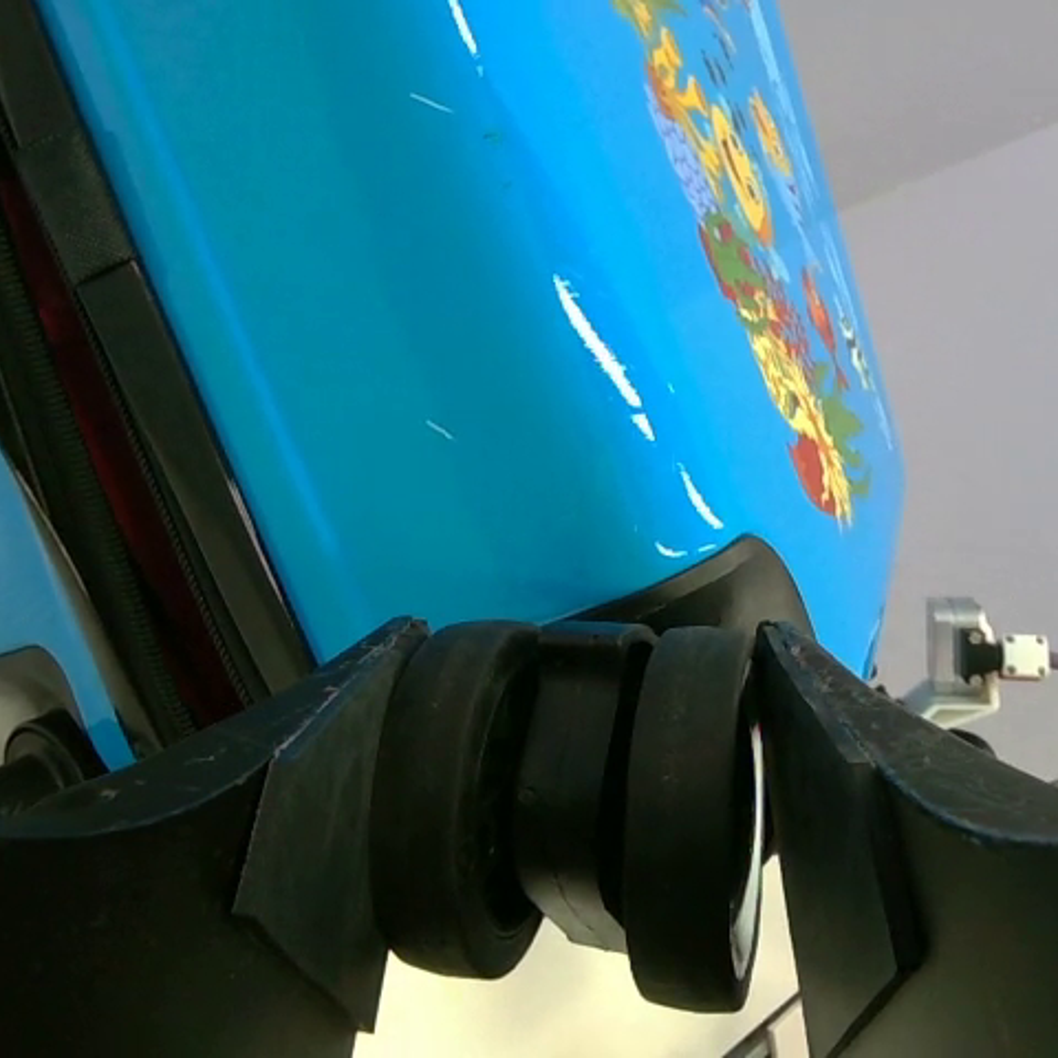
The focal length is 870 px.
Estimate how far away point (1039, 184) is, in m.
0.803
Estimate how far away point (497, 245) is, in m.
0.175
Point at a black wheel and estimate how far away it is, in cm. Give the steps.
Position in the image: (457, 915)
Edges: (454, 627), (456, 975)
Apparent span = sqrt((456 - 454)^2 + (975 - 627)^2) = 348 px
Physical span: about 4.6 cm
Depth = focal length * physical span / apparent span = 870 * 4.6 / 348 = 11.5 cm
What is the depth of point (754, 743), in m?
0.128
